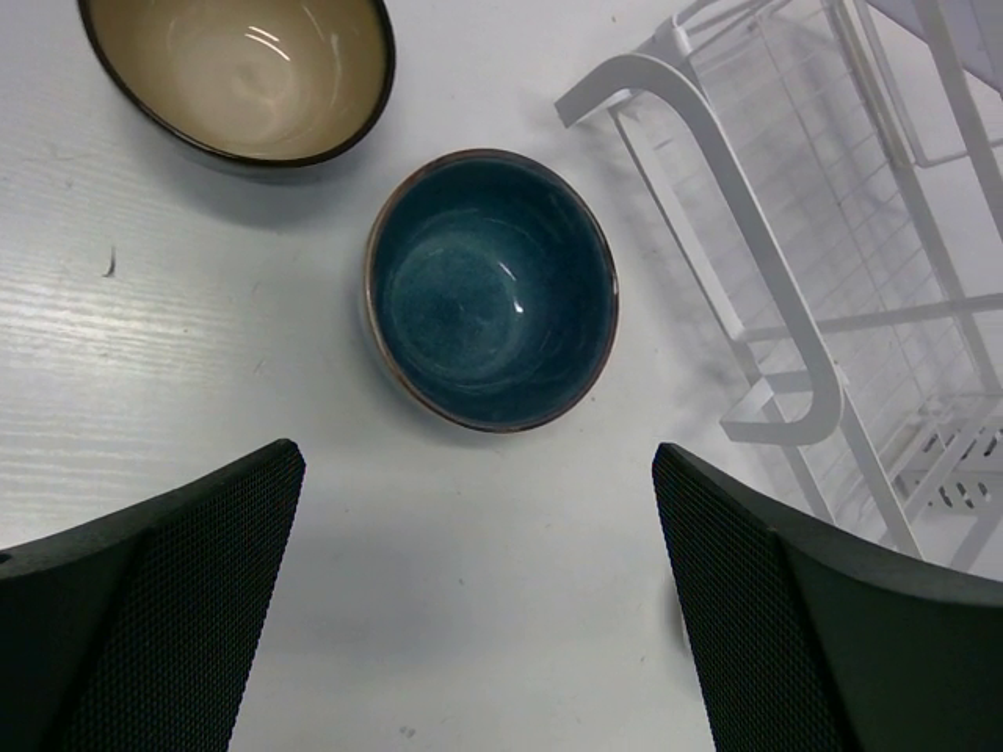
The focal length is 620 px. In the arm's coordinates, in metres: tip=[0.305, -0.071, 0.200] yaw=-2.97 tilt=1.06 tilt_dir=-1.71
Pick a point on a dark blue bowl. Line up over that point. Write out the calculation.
Dark blue bowl: pixel (492, 290)
Spot straight below the gripper: (313, 444)
Gap right in the picture ≈ 0.098 m
Gap up in the picture ≈ 0.092 m
Picture right, in the arm's axes = (cos(yaw), sin(yaw)) = (cos(-2.97), sin(-2.97)) = (-0.985, -0.171)
Picture up, in the arm's axes = (-sin(yaw), cos(yaw)) = (0.171, -0.985)
Move = gap right × picture right + gap up × picture up = 0.098 × (-0.985, -0.171) + 0.092 × (0.171, -0.985) = (-0.081, -0.107) m
Target = tip + move = (0.305, -0.071) + (-0.081, -0.107) = (0.224, -0.178) m
Distance to move = √((-0.081)² + (-0.107)²) = 0.134 m
Already lined up (within 0.02 m)? 0.134 ≥ 0.02, so no
